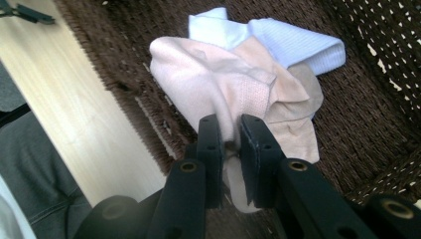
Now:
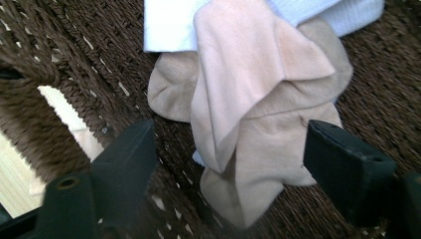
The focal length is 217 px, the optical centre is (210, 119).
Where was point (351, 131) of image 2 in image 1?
[325, 140]
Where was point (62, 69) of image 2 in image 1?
[141, 85]
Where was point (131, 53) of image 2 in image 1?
hidden
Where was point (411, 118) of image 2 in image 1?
[366, 132]
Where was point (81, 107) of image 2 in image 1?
[151, 109]
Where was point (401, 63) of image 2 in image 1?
[360, 94]
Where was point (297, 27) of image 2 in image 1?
[287, 68]
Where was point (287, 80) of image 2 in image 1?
[279, 101]
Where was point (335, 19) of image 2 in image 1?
[314, 63]
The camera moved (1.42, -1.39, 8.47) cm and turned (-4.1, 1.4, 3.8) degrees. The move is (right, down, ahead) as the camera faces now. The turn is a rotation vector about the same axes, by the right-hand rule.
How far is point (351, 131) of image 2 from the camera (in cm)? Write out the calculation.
In image 1: (325, 140)
Lens distortion: small
Without the rotation = (325, 140) rotated by (4.1, -1.4, -3.8) degrees = (319, 117)
Parallax in x = 319 - 351 = -32 px
Pixels from centre = 319 - 210 = 109 px
Depth = (focal length · move right - pixels from centre · move ahead) / parallax = (217 · 1.42 - 109 · 8.47) / (-32) = (308.14 - 923.23) / (-32) = -615.09 / (-32) = 19.2 cm
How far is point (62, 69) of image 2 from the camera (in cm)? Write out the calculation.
In image 1: (141, 85)
Lens distortion: small
Without the rotation = (141, 85) rotated by (4.1, -1.4, -3.8) degrees = (131, 74)
Parallax in x = 131 - 62 = 69 px
Pixels from centre = 131 - 210 = -79 px
Depth = (focal length · move right - pixels from centre · move ahead) / parallax = (217 · 1.42 - (-79) · 8.47) / 69 = (308.14 - (-669.13)) / 69 = 977.27 / 69 = 14.2 cm
